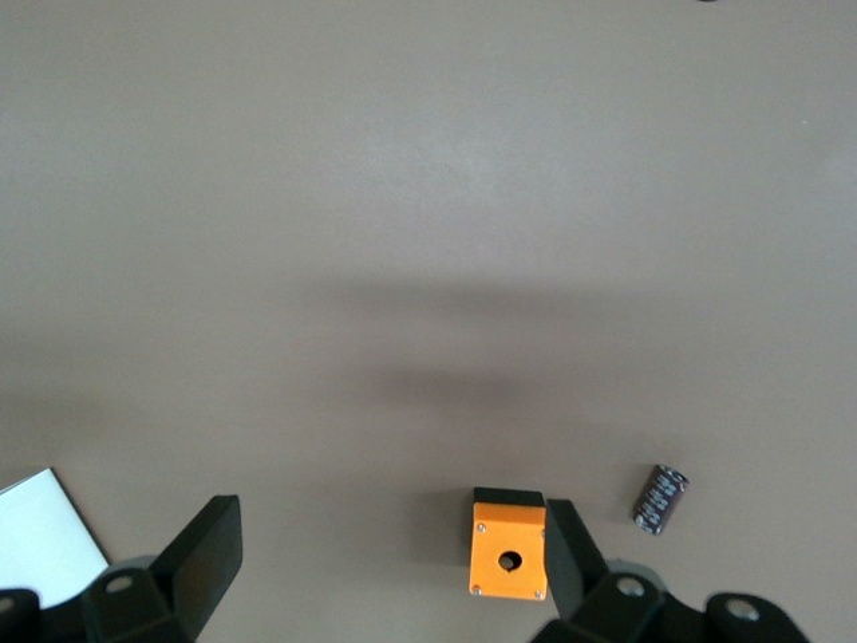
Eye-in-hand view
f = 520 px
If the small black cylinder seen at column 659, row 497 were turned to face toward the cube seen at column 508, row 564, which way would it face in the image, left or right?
left
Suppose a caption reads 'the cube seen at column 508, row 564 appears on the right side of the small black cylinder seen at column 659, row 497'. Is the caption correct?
no
